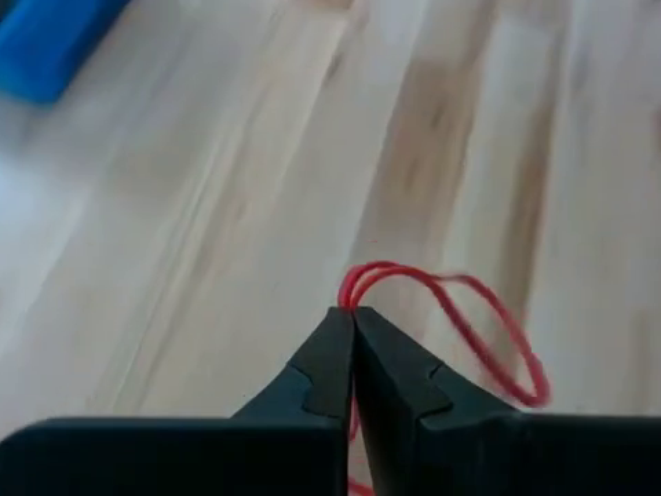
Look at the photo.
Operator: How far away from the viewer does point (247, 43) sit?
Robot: Point (247, 43) sits 264 millimetres from the camera.
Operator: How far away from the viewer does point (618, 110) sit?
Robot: Point (618, 110) sits 257 millimetres from the camera.
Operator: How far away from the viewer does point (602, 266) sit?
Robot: Point (602, 266) sits 222 millimetres from the camera.
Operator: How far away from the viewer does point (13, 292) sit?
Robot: Point (13, 292) sits 203 millimetres from the camera.
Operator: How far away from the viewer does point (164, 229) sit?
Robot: Point (164, 229) sits 218 millimetres from the camera.
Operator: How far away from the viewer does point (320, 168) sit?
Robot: Point (320, 168) sits 235 millimetres from the camera.
